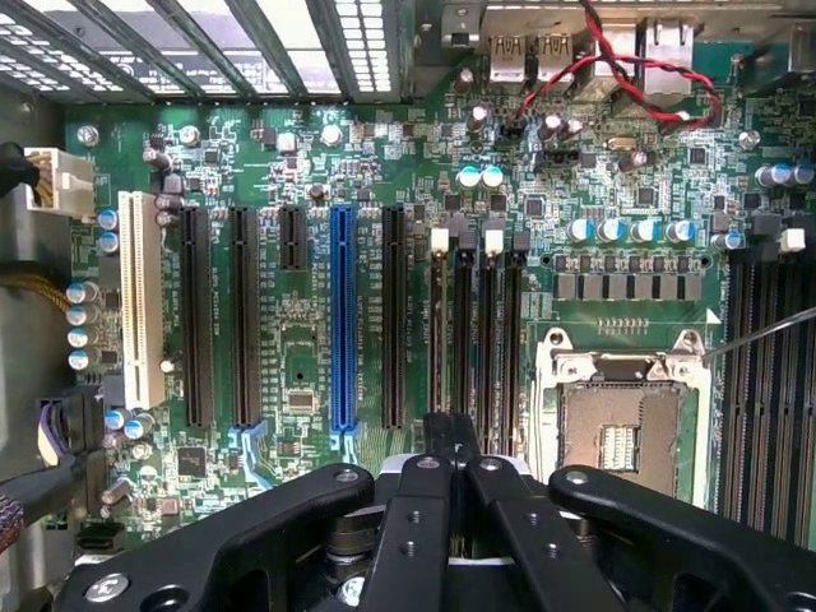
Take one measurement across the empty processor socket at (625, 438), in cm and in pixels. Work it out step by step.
Physical size ≈ 4.8 cm
Endpoints: (564, 436), (676, 440)
Apparent size = √((676 − 564)² + (440 − 436)²) = 112 px
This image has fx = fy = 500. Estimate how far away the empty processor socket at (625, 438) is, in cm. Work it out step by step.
Distance from the camera = focal length × physical size / apparent size = 500 × 4.8 / 112 = 21.4 cm
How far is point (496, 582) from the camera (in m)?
0.081
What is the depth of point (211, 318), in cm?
20.9
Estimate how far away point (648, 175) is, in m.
0.205
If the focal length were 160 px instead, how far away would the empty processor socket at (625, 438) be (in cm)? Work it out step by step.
Distance from the camera = focal length × physical size / apparent size = 160 × 4.8 / 112 = 6.9 cm
